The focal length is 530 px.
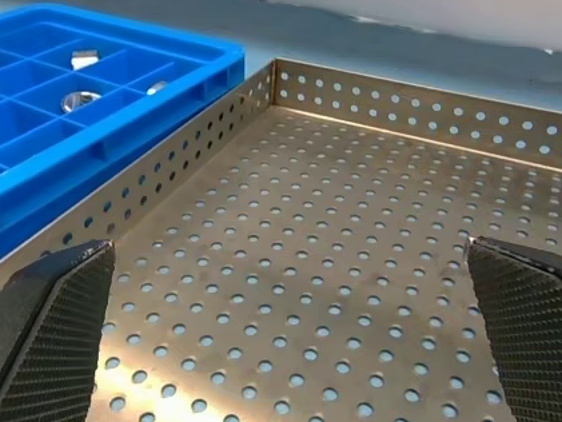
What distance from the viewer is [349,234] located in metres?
0.338

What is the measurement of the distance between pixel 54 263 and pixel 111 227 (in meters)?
0.238

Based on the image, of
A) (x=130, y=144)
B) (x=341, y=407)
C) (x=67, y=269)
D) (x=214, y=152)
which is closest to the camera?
(x=67, y=269)

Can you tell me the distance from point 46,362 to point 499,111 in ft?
1.302

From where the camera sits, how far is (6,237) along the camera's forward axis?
0.873 ft

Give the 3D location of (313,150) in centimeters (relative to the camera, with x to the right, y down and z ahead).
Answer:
(2.4, -4.8, 42.0)

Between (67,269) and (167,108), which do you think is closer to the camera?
(67,269)

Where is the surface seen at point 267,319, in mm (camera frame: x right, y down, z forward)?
(-7, 56, 277)

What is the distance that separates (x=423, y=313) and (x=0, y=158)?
0.272 meters

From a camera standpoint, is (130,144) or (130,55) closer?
(130,144)

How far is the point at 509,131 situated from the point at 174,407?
1.023 ft

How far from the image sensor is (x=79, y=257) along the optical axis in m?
0.085

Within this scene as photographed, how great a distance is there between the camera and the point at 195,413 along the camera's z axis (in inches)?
9.14

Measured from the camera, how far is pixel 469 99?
1.339ft

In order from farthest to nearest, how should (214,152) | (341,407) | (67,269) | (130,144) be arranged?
(214,152)
(130,144)
(341,407)
(67,269)

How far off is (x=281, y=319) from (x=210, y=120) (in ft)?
0.568

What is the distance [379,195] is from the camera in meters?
0.372

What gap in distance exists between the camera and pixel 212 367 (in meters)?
0.251

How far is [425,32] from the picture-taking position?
64.7 centimetres

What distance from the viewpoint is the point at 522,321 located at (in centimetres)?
9.1

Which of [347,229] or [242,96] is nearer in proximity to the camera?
[347,229]

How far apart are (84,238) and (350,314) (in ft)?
0.493

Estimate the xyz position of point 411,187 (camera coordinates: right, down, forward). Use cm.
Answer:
(9.1, -1.7, 38.2)
